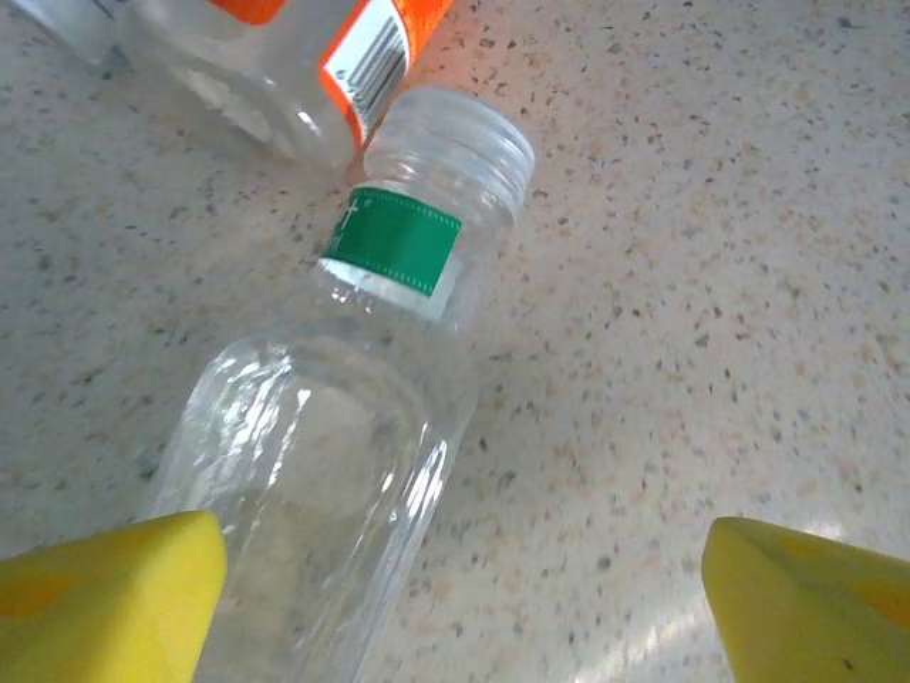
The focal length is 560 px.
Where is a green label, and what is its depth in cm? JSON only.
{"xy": [393, 235], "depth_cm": 12.3}
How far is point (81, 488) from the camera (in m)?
0.163
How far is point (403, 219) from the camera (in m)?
0.122
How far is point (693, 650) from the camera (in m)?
0.155
